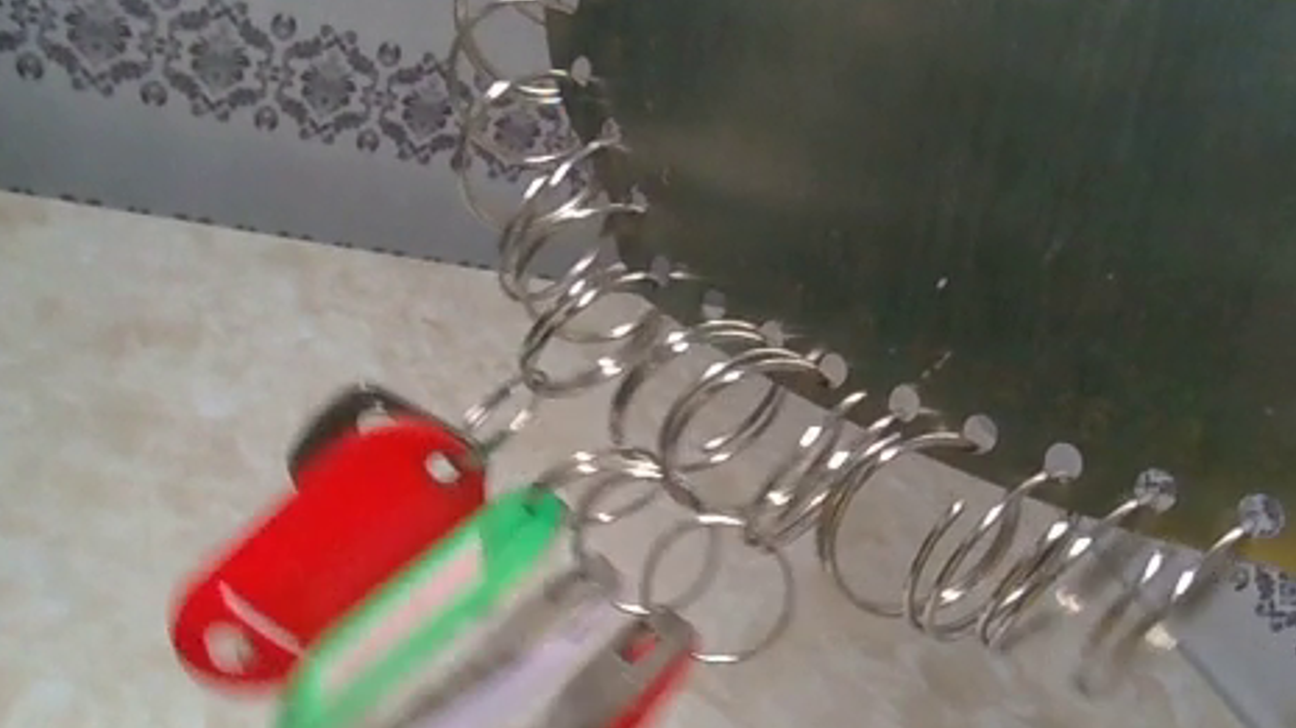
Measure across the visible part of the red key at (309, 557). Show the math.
Physical size ≈ 4.5 cm
Opposite edges: (188, 662), (454, 433)
Apparent size = √((454 − 188)² + (662 − 433)²) = 351 px
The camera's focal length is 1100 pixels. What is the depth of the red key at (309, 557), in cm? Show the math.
Depth = focal length × physical size / apparent size = 1100 × 4.5 / 351 = 14.1 cm
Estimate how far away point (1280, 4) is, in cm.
9.2
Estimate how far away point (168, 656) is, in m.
0.379
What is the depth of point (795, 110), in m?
0.123
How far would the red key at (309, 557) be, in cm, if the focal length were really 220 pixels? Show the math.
Depth = focal length × physical size / apparent size = 220 × 4.5 / 351 = 2.8 cm
